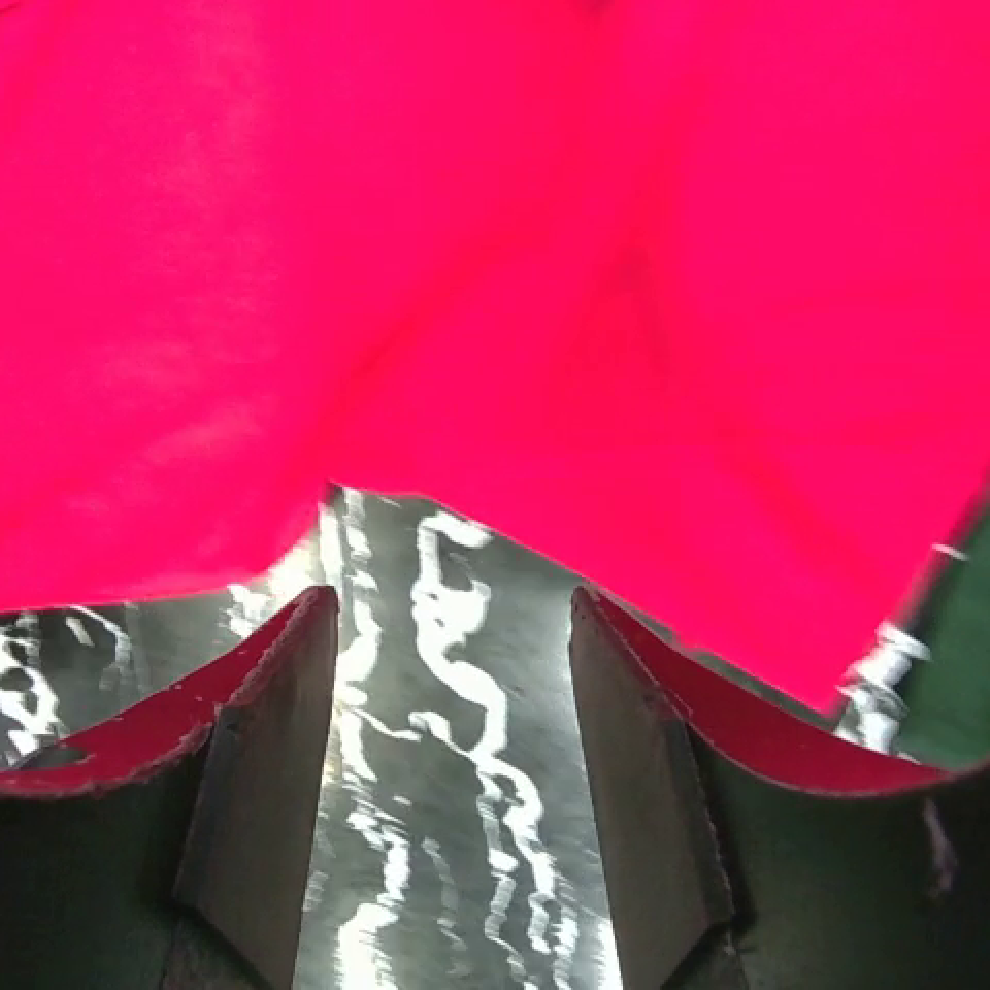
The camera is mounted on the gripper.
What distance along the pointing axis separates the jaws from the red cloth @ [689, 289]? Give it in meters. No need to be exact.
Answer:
0.12 meters
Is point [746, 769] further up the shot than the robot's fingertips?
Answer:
No
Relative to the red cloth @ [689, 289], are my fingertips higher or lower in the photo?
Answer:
Lower
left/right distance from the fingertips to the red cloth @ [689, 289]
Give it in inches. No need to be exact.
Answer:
Right 3 inches
